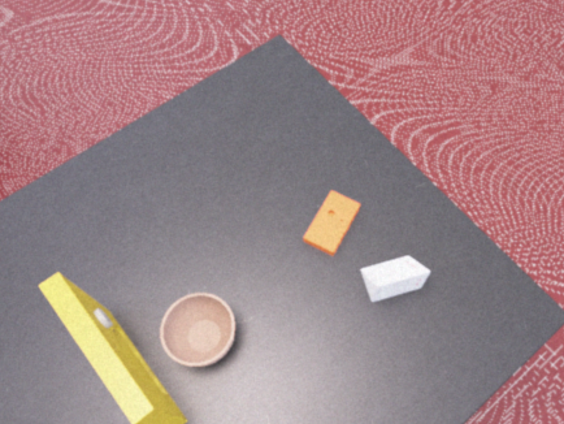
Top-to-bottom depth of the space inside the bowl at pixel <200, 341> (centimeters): 4 cm
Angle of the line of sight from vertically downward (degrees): 26°
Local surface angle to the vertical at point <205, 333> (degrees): 90°
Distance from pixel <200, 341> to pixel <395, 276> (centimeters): 28 cm
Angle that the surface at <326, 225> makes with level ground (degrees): 0°
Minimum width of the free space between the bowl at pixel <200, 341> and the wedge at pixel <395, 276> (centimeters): 19 cm
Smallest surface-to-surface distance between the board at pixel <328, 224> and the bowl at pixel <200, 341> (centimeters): 15 cm
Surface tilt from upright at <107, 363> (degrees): 90°
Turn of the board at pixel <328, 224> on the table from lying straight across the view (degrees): 60°
